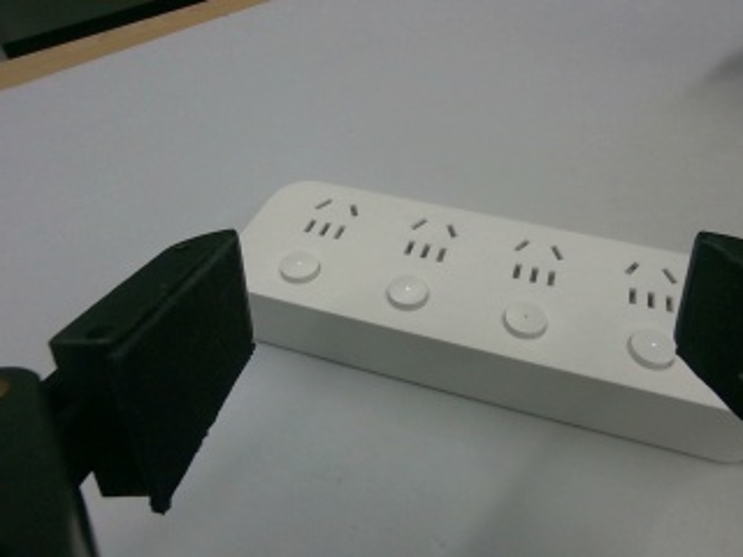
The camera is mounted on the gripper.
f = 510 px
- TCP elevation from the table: 3.3 inches
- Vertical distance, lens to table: 6.6 inches
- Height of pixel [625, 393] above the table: 1.0 inches
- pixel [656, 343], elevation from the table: 1.3 inches
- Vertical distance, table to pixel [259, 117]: 0.0 inches
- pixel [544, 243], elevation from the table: 1.2 inches
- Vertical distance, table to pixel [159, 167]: 0.0 inches
